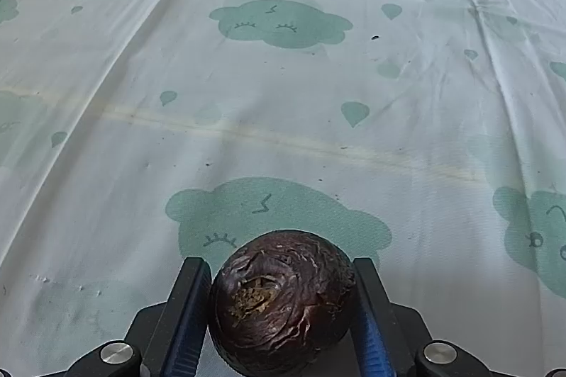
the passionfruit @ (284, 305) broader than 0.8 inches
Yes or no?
Yes
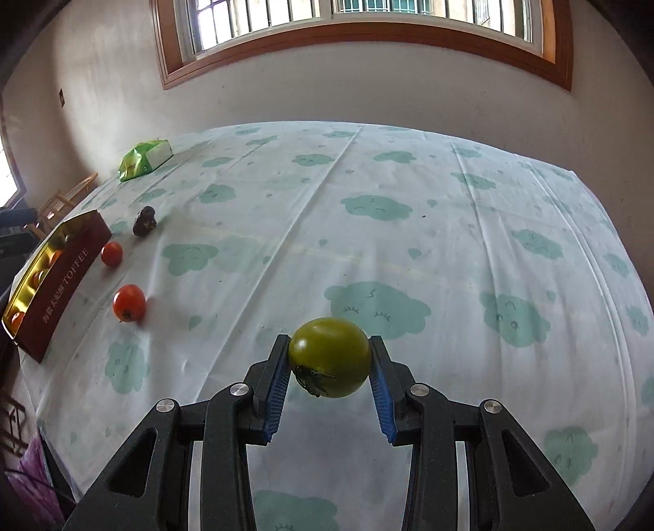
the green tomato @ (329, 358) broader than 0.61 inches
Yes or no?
Yes
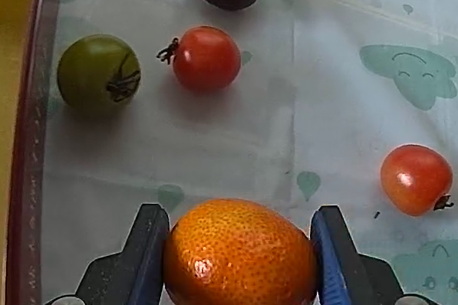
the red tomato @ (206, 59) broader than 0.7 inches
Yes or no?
Yes
